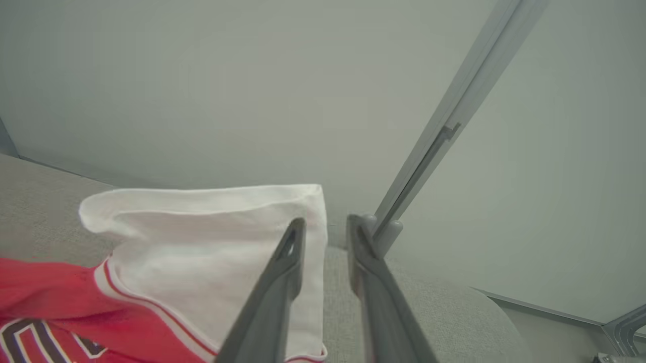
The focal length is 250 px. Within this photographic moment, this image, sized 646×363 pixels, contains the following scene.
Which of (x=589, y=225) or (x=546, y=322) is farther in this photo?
(x=546, y=322)

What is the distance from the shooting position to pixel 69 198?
0.780ft

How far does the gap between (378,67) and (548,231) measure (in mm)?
546

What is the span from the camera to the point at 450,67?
15.33 inches

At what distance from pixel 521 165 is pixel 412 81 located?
0.928 feet

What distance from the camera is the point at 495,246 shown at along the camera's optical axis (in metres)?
0.616

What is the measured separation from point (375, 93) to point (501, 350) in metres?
0.400

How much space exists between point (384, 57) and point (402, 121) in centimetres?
11.3

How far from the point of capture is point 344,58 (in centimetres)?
39.7

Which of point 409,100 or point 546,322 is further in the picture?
point 546,322

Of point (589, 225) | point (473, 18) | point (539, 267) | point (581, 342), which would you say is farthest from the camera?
point (581, 342)

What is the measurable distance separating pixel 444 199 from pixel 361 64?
1.125ft

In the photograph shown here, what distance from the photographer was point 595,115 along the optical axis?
0.398 metres

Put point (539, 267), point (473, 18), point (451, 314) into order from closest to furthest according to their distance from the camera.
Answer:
point (451, 314)
point (473, 18)
point (539, 267)

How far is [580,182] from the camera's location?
0.475 m

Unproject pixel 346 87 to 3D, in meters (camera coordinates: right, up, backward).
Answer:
(0.041, 0.194, -0.424)

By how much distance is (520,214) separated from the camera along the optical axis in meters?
0.547

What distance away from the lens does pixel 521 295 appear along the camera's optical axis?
2.348 feet

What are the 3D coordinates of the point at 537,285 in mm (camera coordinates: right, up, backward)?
(604, -239, -677)

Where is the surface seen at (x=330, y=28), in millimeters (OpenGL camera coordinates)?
(13, 261, -372)

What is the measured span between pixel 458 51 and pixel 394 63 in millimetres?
96

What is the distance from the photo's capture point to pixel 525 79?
1.279 ft

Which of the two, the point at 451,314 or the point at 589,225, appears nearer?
the point at 451,314
